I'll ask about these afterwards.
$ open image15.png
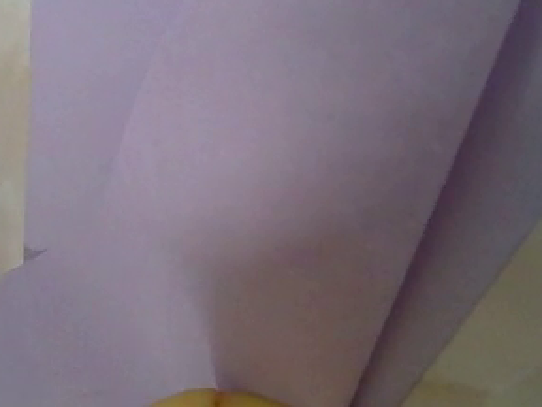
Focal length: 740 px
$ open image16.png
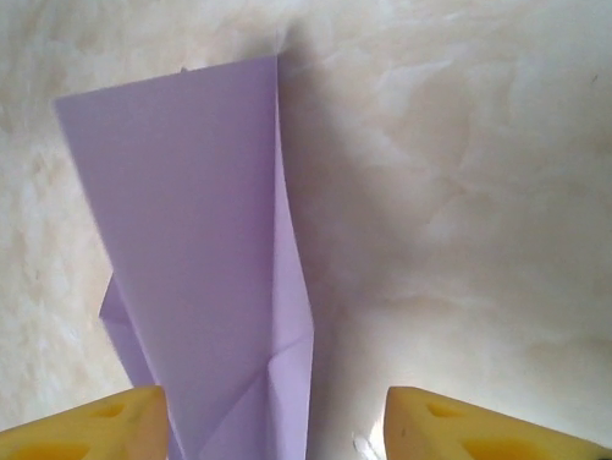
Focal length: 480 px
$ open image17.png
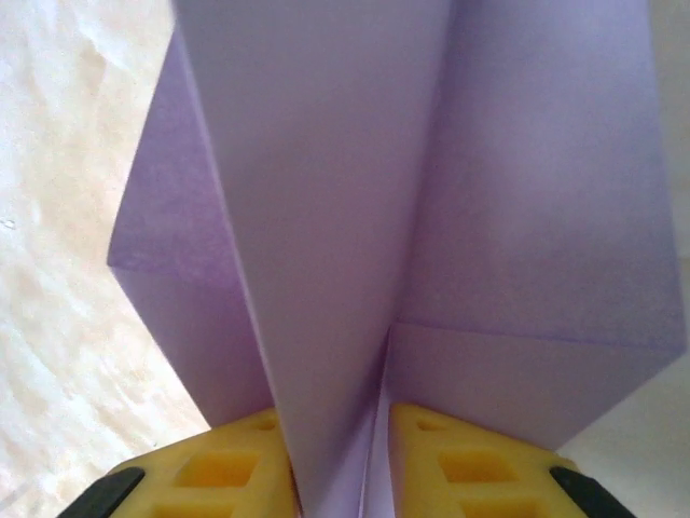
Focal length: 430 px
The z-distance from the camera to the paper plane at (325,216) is 0.056 metres.
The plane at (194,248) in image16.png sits 0.139 metres from the camera.
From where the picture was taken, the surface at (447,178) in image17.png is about 0.078 metres away.
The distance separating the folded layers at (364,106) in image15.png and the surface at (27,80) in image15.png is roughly 0.057 metres.
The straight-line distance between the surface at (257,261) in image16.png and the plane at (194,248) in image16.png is 0.025 metres.
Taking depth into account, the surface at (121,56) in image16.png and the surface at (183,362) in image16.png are 0.165 metres apart.
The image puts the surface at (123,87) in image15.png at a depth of 0.096 metres.
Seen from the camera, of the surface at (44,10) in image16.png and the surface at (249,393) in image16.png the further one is the surface at (44,10) in image16.png.
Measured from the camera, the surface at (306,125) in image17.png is 0.049 metres away.
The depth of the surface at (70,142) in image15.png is 0.104 metres.
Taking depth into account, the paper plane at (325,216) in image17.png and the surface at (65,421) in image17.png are 0.171 metres apart.
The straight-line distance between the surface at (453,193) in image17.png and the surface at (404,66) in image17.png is 0.025 metres.
